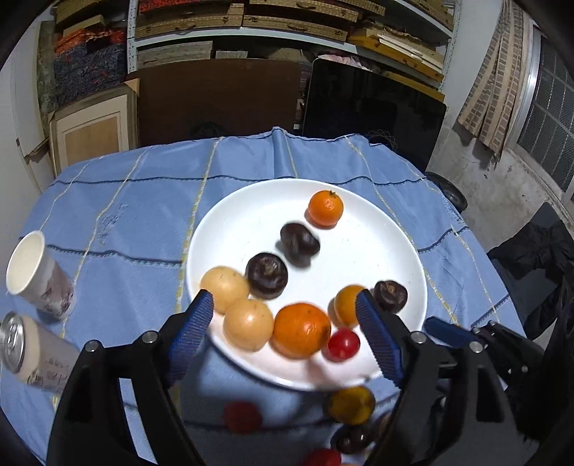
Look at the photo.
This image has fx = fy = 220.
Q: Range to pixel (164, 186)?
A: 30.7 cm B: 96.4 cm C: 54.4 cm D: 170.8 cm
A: A
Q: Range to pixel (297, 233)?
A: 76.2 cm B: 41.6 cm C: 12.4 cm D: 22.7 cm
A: D
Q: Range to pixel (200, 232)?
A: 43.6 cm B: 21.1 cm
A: B
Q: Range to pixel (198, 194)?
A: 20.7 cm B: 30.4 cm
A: B
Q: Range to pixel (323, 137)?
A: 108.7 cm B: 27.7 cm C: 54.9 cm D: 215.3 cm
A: A
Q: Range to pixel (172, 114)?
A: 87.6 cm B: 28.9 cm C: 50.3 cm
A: A
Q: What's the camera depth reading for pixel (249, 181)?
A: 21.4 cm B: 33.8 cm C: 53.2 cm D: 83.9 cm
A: B
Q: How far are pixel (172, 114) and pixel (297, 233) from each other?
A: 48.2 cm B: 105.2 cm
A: B
